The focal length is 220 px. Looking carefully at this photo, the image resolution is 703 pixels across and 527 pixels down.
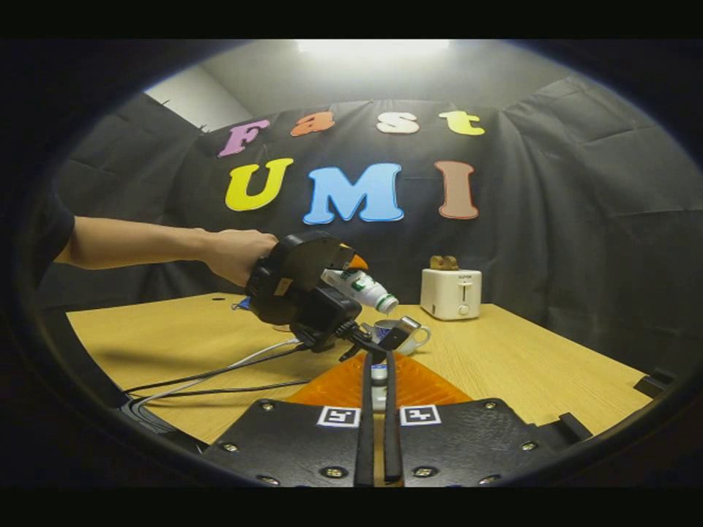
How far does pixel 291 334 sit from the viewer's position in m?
0.43

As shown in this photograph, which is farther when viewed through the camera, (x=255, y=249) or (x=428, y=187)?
(x=428, y=187)

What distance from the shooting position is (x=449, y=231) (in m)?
0.76

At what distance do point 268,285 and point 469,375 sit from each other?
11.42 inches

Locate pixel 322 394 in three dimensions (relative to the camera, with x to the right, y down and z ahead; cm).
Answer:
(-1.5, 6.9, 8.6)

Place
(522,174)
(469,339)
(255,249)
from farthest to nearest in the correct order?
1. (522,174)
2. (469,339)
3. (255,249)

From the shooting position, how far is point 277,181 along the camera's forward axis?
840 mm

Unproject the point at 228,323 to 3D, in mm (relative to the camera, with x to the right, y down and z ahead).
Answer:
(-311, 162, 467)

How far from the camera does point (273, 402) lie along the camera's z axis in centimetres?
6.7

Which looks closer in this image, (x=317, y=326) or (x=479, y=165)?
(x=317, y=326)

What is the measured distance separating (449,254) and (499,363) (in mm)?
557

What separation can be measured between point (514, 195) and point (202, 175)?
141.7 centimetres

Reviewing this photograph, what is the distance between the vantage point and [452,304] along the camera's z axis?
1.773 feet

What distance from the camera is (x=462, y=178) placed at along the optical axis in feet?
2.47

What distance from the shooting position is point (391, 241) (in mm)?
780

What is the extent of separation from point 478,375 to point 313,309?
9.92 inches

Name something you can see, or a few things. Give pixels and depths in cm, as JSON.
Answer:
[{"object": "small lid", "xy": [378, 372], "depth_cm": 11.2}]

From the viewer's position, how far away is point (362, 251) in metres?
0.79
